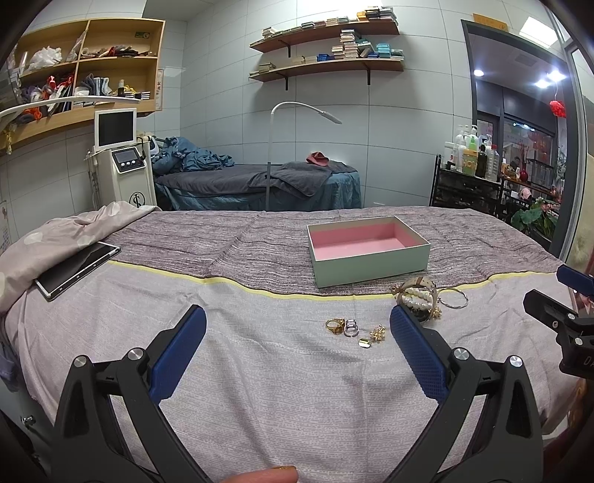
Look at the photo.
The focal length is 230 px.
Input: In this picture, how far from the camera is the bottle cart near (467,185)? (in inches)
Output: 31.7 inches
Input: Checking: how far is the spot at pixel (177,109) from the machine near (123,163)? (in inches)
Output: 69.5 inches
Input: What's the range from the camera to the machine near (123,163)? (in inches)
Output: 41.8 inches
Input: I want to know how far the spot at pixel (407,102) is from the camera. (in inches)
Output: 46.6 inches
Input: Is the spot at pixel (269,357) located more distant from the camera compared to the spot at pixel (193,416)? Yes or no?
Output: yes
